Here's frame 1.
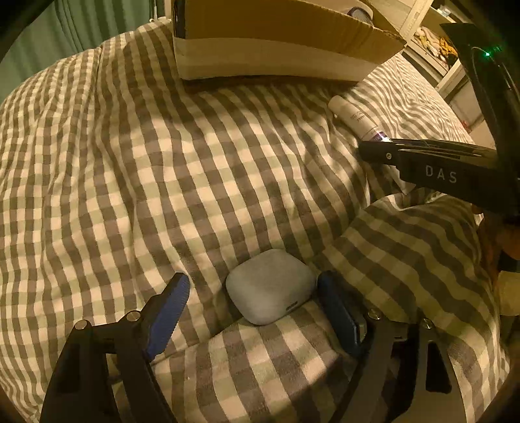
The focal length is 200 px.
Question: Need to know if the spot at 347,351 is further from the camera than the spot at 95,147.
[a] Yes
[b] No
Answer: b

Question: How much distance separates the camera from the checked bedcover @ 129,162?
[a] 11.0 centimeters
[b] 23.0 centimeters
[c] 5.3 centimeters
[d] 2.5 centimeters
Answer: a

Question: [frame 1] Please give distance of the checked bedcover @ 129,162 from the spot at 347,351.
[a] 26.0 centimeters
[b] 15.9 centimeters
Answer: b

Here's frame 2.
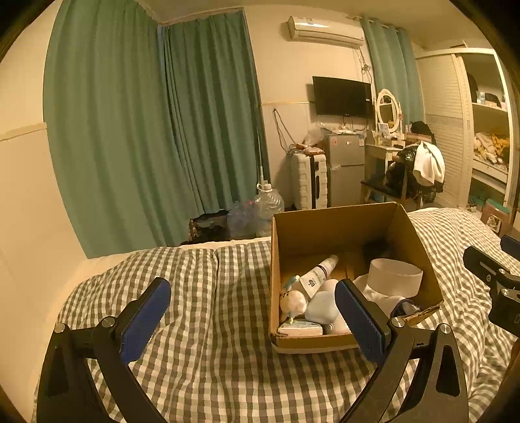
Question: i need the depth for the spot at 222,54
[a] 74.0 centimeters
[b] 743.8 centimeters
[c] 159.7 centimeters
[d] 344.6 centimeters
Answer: c

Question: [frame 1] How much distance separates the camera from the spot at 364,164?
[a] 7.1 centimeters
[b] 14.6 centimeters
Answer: b

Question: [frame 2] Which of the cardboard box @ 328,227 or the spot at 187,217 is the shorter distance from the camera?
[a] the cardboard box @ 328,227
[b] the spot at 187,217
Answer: a

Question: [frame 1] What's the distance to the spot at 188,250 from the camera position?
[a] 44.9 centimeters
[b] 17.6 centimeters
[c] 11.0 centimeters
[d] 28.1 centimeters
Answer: c

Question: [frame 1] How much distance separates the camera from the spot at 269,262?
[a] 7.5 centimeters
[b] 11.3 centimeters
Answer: b

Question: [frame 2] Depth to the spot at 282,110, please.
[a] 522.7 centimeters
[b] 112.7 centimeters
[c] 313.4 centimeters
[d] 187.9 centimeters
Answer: d

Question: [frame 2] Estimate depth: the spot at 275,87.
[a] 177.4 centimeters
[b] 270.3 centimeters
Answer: a

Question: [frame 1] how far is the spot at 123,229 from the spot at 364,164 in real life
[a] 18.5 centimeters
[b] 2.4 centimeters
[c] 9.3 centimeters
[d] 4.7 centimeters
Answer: a

